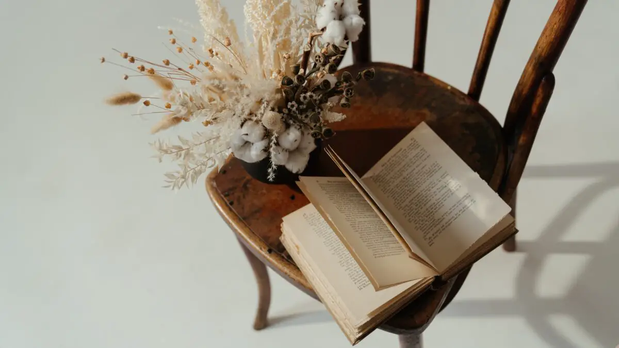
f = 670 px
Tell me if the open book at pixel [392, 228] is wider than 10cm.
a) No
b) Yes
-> b
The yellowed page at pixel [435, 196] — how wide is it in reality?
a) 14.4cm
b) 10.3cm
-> a
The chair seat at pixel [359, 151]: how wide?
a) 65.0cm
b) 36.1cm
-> b
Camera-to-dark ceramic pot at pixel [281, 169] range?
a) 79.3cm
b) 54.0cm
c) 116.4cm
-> a
